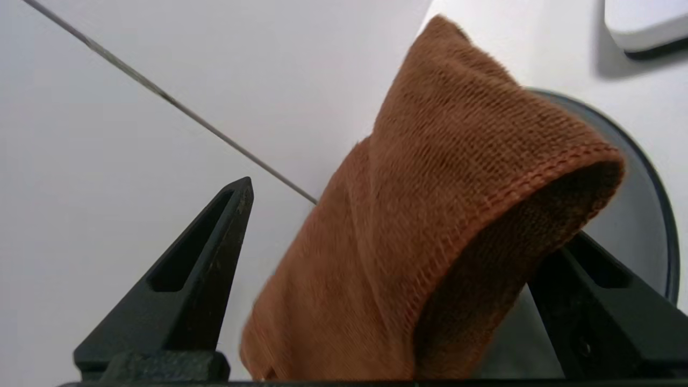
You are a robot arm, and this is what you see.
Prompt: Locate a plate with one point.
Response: (639, 215)

